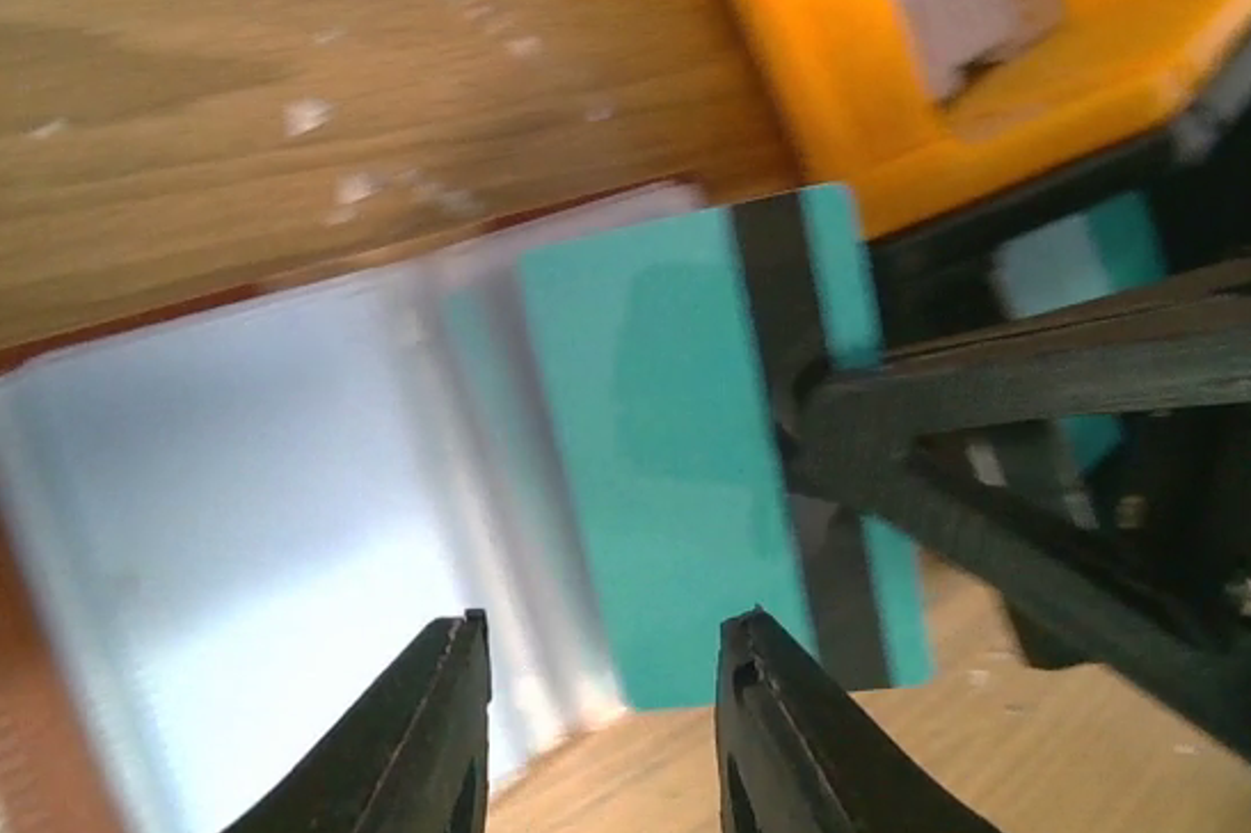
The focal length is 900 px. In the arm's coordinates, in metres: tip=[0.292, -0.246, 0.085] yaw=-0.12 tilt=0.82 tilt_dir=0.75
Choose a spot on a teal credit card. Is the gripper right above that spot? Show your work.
Teal credit card: at (668, 319)
Going straight down, the gripper lands at: (375, 606)
Offset right in the image ≈ 0.034 m
Offset up in the image ≈ 0.046 m
Image right, in the arm's axes = (cos(yaw), sin(yaw)) = (cos(-0.12), sin(-0.12)) = (0.993, -0.120)
Image up, in the arm's axes = (-sin(yaw), cos(yaw)) = (0.120, 0.993)
Move = offset right × image right + offset up × image up = 0.034 × (0.993, -0.120) + 0.046 × (0.120, 0.993) = (0.039, 0.042) m
Target = tip + move = (0.292, -0.246) + (0.039, 0.042) = (0.331, -0.204) m
Distance to move = √(0.039² + 0.042²) = 0.057 m
Lined up (within 0.02 m)? 0.057 ≥ 0.02, so no
